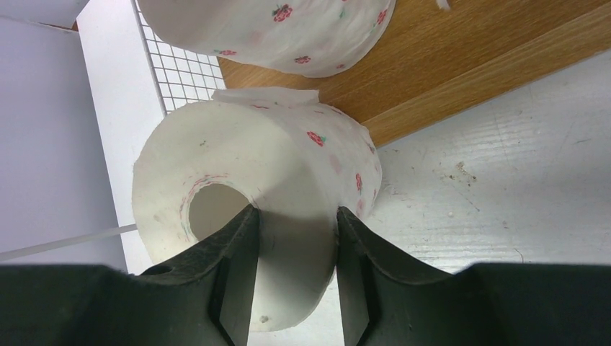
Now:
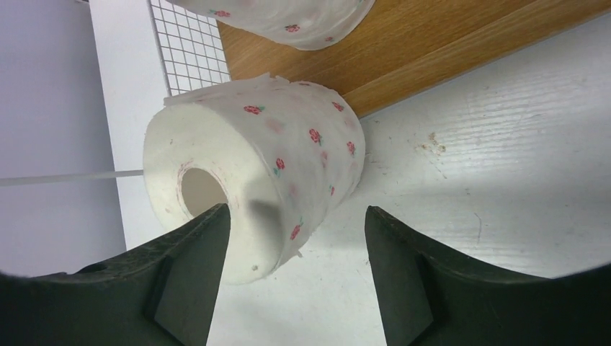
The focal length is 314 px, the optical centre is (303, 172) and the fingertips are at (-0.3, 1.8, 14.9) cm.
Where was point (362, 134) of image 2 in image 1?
[380, 164]
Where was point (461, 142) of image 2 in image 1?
[494, 171]
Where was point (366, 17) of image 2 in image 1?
[379, 41]
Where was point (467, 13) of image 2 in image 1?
[495, 34]
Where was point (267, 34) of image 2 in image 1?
[275, 67]
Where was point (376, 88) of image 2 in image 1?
[395, 116]
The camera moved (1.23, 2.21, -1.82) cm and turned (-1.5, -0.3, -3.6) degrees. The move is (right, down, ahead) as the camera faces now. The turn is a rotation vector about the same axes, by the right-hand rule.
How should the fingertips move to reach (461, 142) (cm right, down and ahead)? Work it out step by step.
Match in image 1: (494, 171)
Lens distortion: small
Corrected for the turn = (494, 171) rotated by (1.5, 0.3, 3.6) degrees = (496, 175)
Shift in x = 496 - 461 = 35 px
Pixels from centre = 496 - 303 = 193 px
Depth = (focal length · move right - pixels from centre · move ahead) / shift = (314 · 1.23 - 193 · (-1.82)) / 35 = (386.22 - (-351.26)) / 35 = 737.48 / 35 = 21.1 cm
Right of the camera = (x - centre x) · depth / focal length = (461 - 303) · 21.1 / 314 = 10.6 cm
Down from the camera = (y - centre y) · depth / focal length = (142 - 172) · 21.1 / 314 = -2.0 cm
From the fingertips = (right, down, depth) - fingertips = (10.6, -2.0, 21.1) - (-0.3, 1.8, 14.9) = (10.9, -3.8, 6.2) cm
Is that point where the fingertips would close? no
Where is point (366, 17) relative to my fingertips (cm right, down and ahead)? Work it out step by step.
Match in image 1: (379, 41)
Lens distortion: small
Corrected for the turn = (379, 41) rotated by (1.5, 0.3, 3.6) degrees = (390, 36)
Shift in x = 390 - 366 = 24 px
Pixels from centre = 390 - 303 = 87 px
Depth = (focal length · move right - pixels from centre · move ahead) / shift = (314 · 1.23 - 87 · (-1.82)) / 24 = (386.22 - (-158.34)) / 24 = 544.56 / 24 = 22.7 cm
Right of the camera = (x - centre x) · depth / focal length = (366 - 303) · 22.7 / 314 = 4.6 cm
Down from the camera = (y - centre y) · depth / focal length = (17 - 172) · 22.7 / 314 = -11.2 cm
From the fingertips = (right, down, depth) - fingertips = (4.6, -11.2, 22.7) - (-0.3, 1.8, 14.9) = (4.9, -13.0, 7.8) cm
Is that point where the fingertips would close? no
